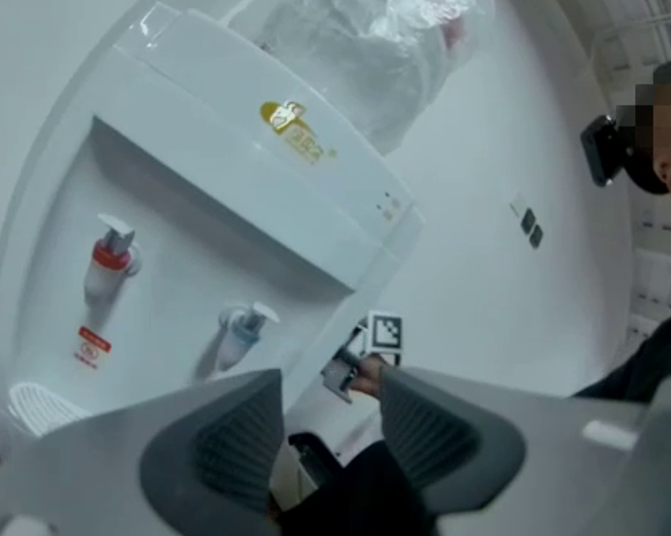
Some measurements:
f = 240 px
Question: What depth would a depth sensor at the camera report for the spot at (407, 342)? No need to be exact. Tell me briefly.
Answer: 0.79 metres or so.

Question: What depth would a depth sensor at the camera report for the spot at (365, 274)? No need to be exact. Tell me briefly.
Answer: 0.20 metres or so.

Question: What depth would a depth sensor at the camera report for the spot at (289, 161)? No need to be exact. Tell me briefly.
Answer: 0.15 metres or so.

Question: What depth would a depth sensor at the camera report for the spot at (446, 212)? No need to be exact. Tell me briefly.
Answer: 0.72 metres or so.

Question: What depth would a depth sensor at the camera report for the spot at (179, 240)? No need to be exact. Tell me briefly.
Answer: 0.17 metres or so.

Question: What depth would a depth sensor at the camera report for the spot at (115, 368)? No need to be exact. Tell me briefly.
Answer: 0.17 metres or so.

Question: Could you estimate how far the spot at (216, 89) is from the camera? No need to be exact. Tell me briefly.
Answer: It's about 0.12 metres away.

Question: The spot at (115, 368) and the spot at (407, 342): distance? No need to be exact. Tell me briefly.
Answer: Just about 0.77 metres.

